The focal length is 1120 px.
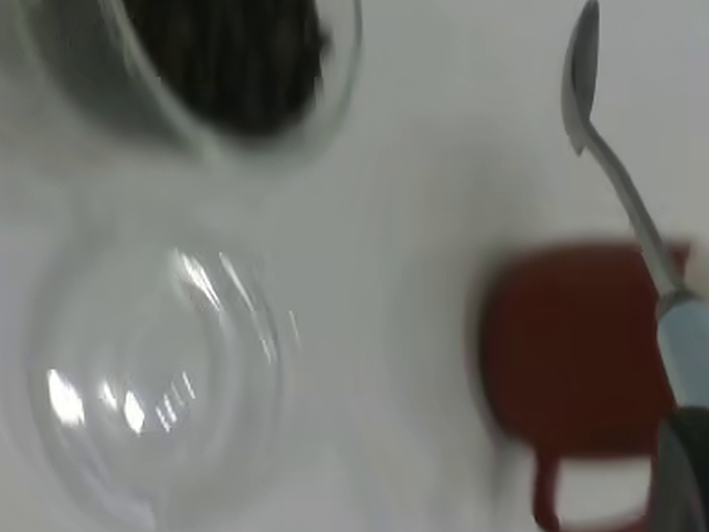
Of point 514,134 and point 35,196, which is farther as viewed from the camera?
point 514,134

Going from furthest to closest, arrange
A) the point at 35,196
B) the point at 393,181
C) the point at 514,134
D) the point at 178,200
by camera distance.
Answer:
the point at 514,134 → the point at 393,181 → the point at 178,200 → the point at 35,196

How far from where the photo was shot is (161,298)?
1.079 feet

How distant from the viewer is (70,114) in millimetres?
308

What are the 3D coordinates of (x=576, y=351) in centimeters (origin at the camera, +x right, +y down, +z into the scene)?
(8.3, 3.2, 42.2)

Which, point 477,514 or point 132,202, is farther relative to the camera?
point 477,514

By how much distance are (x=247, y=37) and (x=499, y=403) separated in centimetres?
23.8

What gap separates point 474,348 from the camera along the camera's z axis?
1.487ft

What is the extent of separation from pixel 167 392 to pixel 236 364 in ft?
0.10

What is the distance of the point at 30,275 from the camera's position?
0.968 ft

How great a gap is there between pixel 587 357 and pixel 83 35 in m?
0.24

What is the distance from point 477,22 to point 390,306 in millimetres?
141

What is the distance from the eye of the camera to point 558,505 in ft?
1.61

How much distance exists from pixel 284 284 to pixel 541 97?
0.658 ft

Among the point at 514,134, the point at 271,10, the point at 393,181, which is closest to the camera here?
the point at 271,10

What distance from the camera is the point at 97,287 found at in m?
0.31

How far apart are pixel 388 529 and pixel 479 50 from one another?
0.20 meters

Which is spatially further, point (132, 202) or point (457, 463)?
point (457, 463)

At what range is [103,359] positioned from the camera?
0.31 metres

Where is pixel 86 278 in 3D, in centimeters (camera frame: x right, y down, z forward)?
(-7.4, 0.3, 30.8)

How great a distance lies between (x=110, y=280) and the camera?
31.5 centimetres

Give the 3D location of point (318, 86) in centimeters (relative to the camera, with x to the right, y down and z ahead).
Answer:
(-0.9, -4.4, 27.3)

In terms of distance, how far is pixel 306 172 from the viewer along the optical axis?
38.3cm
